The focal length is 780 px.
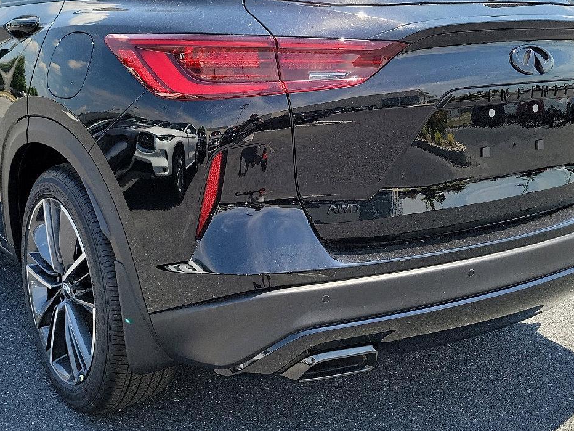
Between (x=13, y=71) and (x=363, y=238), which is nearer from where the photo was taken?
(x=363, y=238)

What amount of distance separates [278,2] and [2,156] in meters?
1.39

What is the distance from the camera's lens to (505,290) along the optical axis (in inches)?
89.7

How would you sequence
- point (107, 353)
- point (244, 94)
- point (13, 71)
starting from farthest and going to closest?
point (13, 71) > point (107, 353) > point (244, 94)

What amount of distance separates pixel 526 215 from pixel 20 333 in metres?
2.09

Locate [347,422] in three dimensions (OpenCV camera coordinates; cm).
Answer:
(20, 68, 267)

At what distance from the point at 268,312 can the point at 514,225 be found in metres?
0.84

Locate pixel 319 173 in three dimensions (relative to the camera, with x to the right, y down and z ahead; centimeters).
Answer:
(8, -11, 202)

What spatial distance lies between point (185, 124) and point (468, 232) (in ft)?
2.84

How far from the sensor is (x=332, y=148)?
2015 millimetres

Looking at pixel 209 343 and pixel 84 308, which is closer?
pixel 209 343

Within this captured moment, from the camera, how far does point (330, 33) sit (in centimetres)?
202

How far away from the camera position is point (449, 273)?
215cm

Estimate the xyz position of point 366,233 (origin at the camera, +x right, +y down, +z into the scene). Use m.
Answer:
(0.21, 0.05, 2.10)

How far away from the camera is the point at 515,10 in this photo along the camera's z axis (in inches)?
92.3

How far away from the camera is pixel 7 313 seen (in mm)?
3448

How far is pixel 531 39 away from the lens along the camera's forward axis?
7.53 feet

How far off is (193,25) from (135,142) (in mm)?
349

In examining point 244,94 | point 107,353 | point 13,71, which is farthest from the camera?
point 13,71

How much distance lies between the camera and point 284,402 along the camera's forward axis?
2.79 m

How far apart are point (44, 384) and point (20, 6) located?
4.70 feet

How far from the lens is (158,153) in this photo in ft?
6.67

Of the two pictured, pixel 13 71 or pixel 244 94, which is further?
pixel 13 71
